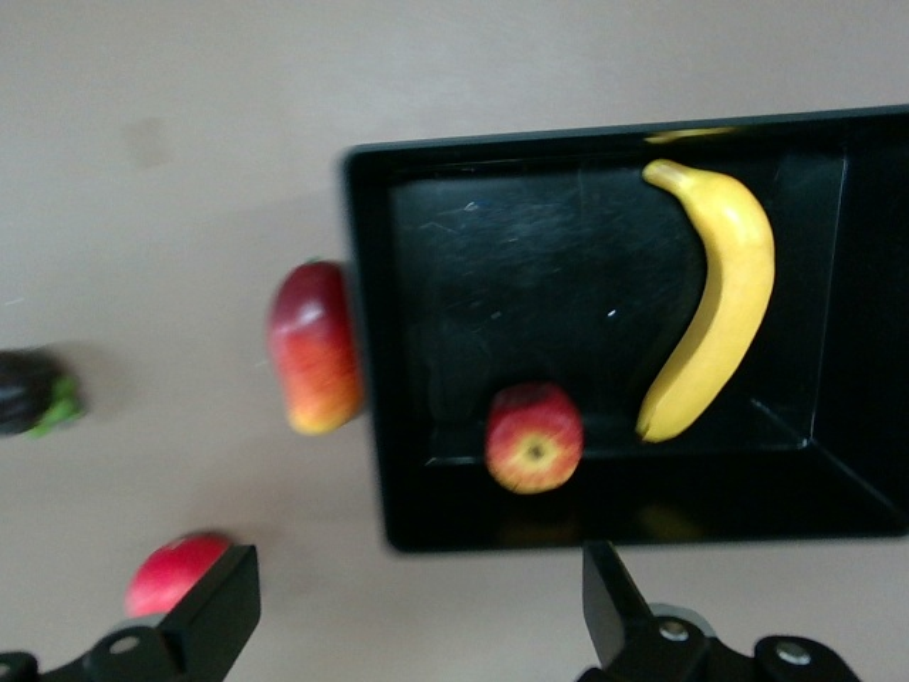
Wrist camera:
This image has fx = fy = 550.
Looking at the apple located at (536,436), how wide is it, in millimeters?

62 millimeters

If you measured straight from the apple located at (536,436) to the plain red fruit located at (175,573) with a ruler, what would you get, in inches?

11.5 inches

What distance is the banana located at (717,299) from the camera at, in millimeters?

356 millimeters

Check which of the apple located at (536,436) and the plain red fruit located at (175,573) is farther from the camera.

The plain red fruit

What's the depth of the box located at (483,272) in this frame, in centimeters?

38.6 centimeters

